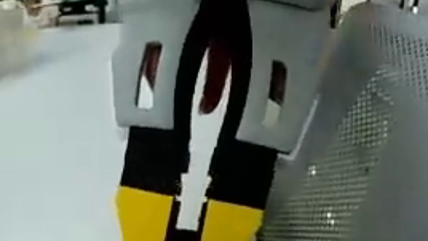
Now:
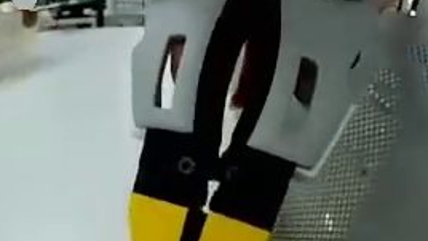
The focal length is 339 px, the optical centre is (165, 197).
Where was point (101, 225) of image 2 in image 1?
[101, 224]
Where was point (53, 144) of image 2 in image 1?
[53, 141]
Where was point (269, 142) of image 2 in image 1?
moved
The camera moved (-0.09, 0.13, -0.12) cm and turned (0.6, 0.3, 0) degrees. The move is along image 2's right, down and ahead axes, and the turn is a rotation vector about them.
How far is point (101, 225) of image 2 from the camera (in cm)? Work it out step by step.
In image 1: (101, 224)
Lens distortion: small
Corrected for the turn = (101, 224) rotated by (-0.6, -0.3, 0) degrees = (99, 228)
Disparity in y = 228 - 225 = 3 px, too small to triangulate
Estimated depth ≈ 20.7 cm
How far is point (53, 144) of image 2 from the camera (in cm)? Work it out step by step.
In image 1: (53, 141)
Lens distortion: too large to triangulate
Estimated depth ≈ 30.6 cm
